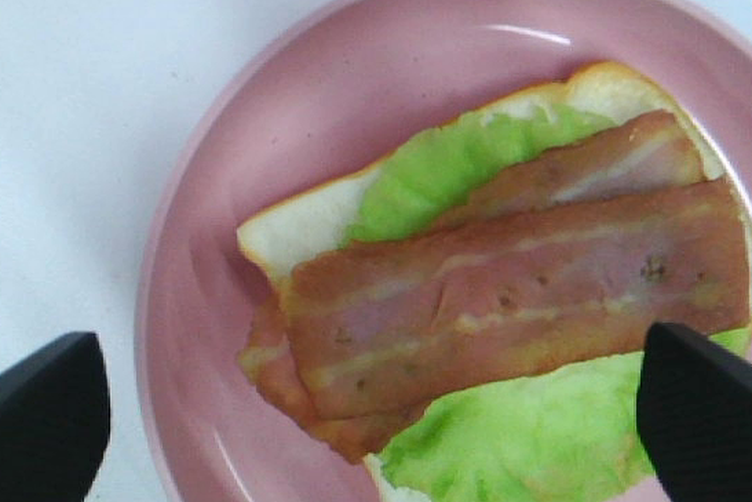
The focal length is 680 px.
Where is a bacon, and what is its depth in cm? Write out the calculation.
Position in the image: (405, 323)
Endpoints: (289, 343), (745, 258)
Apparent size = sqrt((745 - 289)^2 + (343 - 258)^2) = 464 px
Physical size: about 12.6 cm
Depth = focal length * physical size / apparent size = 680 * 12.6 / 464 = 18.5 cm
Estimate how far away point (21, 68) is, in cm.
21.2
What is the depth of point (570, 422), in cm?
18.9
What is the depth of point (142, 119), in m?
0.214
